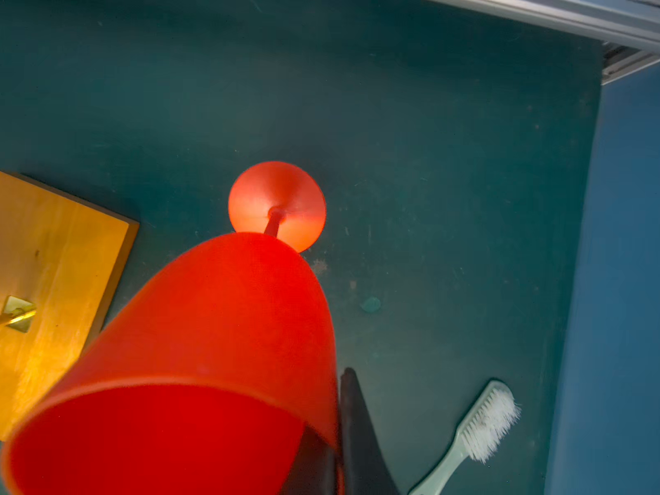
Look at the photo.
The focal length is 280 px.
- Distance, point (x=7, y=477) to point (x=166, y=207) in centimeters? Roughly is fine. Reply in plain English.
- Measured in 3D, the distance from point (x=7, y=477) to point (x=166, y=207) is 24 centimeters.
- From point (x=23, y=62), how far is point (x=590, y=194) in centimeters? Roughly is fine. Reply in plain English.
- The distance of point (x=23, y=62) from point (x=590, y=194) is about 61 centimeters.
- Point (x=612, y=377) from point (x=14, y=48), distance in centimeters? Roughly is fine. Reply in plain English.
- The Euclidean distance from point (x=612, y=377) to point (x=14, y=48) measures 69 centimeters.
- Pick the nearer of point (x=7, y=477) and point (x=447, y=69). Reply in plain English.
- Comparing point (x=7, y=477) and point (x=447, y=69), the smaller distance from the camera belongs to point (x=7, y=477).
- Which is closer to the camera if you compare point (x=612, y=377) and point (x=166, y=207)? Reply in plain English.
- Looking at point (x=612, y=377) and point (x=166, y=207), the camera sits closer to point (x=166, y=207).
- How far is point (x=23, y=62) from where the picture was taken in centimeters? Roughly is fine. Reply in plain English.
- The camera sees point (x=23, y=62) at a depth of 24 centimeters.
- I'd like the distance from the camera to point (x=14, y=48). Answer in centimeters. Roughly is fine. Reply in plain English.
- The depth of point (x=14, y=48) is 24 centimeters.
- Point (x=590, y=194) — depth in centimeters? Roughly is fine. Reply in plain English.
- Along the camera's viewing axis, point (x=590, y=194) is 33 centimeters out.
